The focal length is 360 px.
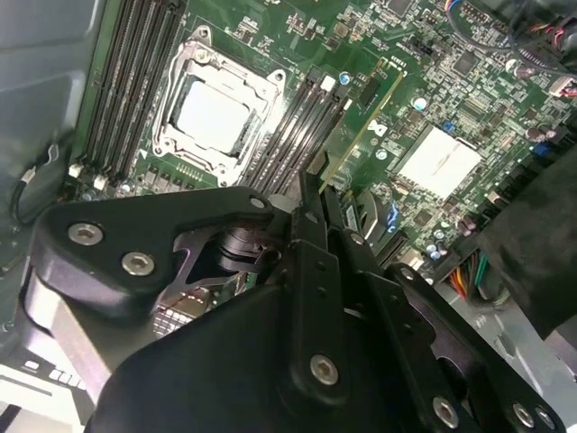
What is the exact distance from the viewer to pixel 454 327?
0.101 m

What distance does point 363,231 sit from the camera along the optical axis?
0.225 m

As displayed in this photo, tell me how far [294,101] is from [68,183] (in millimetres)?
202

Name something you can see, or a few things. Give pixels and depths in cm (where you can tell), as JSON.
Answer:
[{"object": "stick", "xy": [360, 135]}, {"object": "socket", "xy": [216, 117], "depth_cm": 25.3}]

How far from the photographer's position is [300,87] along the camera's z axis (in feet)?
0.801

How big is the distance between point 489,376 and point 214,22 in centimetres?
23.7

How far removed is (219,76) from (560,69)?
0.724 feet

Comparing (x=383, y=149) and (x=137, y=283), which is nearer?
(x=137, y=283)

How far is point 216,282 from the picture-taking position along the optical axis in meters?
0.107

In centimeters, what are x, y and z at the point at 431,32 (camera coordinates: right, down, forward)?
(9.1, -11.5, 22.3)

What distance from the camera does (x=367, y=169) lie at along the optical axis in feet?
0.896

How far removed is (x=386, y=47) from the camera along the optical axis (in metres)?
0.230

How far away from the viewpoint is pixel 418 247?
1.002 feet

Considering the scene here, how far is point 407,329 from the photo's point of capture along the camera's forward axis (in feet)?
0.274

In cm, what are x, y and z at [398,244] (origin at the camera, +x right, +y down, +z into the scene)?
(9.3, 2.5, 29.7)

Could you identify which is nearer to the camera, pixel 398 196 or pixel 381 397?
pixel 381 397

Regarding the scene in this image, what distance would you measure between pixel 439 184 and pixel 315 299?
0.217m

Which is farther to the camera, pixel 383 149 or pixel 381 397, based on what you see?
pixel 383 149
